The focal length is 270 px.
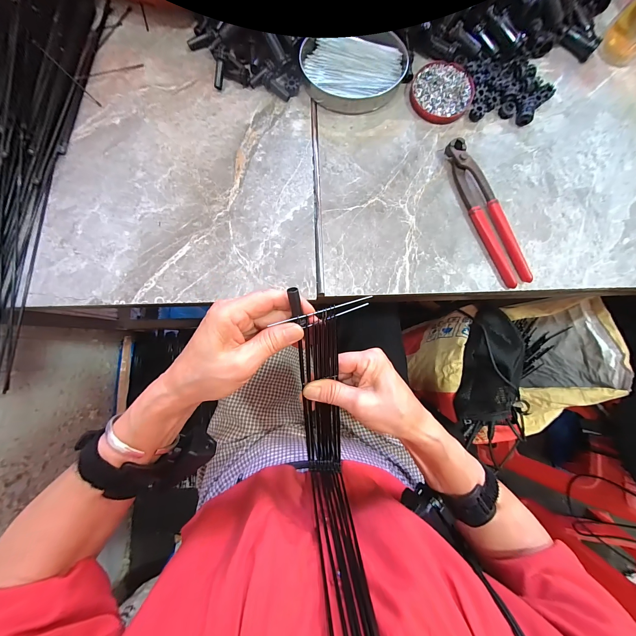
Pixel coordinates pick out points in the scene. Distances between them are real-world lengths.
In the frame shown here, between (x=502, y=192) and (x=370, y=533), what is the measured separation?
1.392ft

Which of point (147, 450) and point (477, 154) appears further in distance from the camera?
point (477, 154)

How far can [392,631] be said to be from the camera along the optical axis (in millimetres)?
158

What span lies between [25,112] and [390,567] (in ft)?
1.96

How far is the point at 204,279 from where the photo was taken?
13.04 inches

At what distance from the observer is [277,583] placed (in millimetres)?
184

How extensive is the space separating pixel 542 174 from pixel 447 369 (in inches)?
13.85

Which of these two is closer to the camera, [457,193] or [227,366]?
[227,366]

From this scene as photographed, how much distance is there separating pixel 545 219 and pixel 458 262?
0.440 feet

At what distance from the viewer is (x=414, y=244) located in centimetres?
34.6

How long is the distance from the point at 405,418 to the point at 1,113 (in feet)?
1.82

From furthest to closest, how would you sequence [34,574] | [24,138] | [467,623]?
[24,138]
[34,574]
[467,623]

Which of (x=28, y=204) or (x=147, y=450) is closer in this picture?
(x=147, y=450)

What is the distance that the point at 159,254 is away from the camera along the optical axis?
33.2cm

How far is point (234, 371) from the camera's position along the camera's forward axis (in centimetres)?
21.3

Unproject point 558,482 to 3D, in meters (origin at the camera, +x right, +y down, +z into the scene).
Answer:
(0.681, 0.465, 0.762)

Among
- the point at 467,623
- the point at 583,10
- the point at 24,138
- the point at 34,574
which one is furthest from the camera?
the point at 583,10

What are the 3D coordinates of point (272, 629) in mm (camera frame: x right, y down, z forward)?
(-27, 185, 160)

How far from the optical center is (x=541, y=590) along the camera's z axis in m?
0.23

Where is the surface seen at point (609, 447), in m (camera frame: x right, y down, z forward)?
(0.687, 0.304, 0.633)

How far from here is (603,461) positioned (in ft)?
2.16

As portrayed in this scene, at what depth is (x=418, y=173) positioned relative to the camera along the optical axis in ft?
1.17

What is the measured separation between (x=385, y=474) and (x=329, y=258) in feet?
0.97
